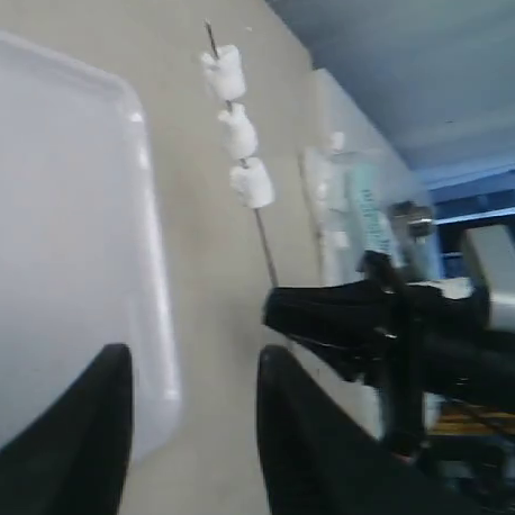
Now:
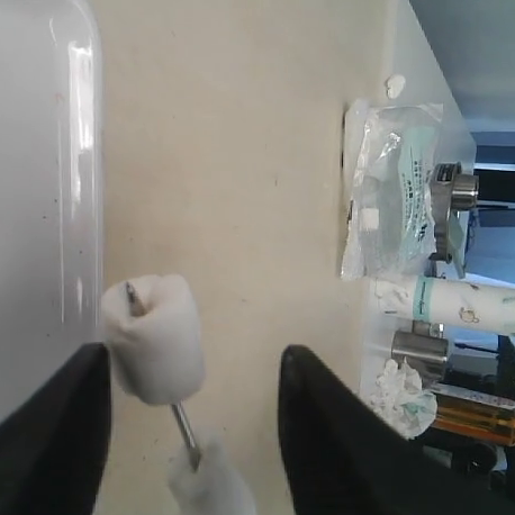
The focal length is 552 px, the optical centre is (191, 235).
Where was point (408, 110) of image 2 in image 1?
[352, 155]
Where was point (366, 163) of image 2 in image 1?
[325, 195]
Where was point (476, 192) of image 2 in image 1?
[429, 220]
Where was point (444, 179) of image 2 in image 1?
[400, 213]
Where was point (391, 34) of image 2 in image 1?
[325, 103]
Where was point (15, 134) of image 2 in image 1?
[111, 163]
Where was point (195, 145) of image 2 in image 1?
[202, 176]
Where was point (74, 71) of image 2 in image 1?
[133, 129]
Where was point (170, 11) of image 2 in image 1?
[174, 96]
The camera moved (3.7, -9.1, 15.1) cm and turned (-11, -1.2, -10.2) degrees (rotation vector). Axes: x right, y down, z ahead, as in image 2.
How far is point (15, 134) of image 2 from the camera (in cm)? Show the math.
Match in image 1: (111, 163)
Lens distortion: small
With the camera's turn undone = (111, 163) rotated by (11, 1.2, 10.2) degrees = (144, 39)
Disparity in x = 144 − 15 = 129 px
Pixels from centre = 144 − 191 = -47 px
Depth = (focal length × move right − pixels from centre × move ahead) ÷ disparity = (552 × 3.7 − (-47) × 15.1) ÷ 129 = (2042.4 − (-709.7)) ÷ 129 = 2752.1 ÷ 129 = 21.3 cm
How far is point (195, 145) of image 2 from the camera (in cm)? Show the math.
Match in image 1: (202, 176)
Lens distortion: small
With the camera's turn undone = (202, 176) rotated by (11, 1.2, 10.2) degrees = (235, 70)
Disparity in y = 70 − 145 = -75 px
Pixels from centre = 70 − 235 = -165 px
Depth = (focal length × move down − pixels from centre × move ahead) ÷ disparity = (552 × (-9.1) − (-165) × 15.1) ÷ (-75) = (-5023.2 − (-2491.5)) ÷ (-75) = -2531.7 ÷ (-75) = 33.8 cm
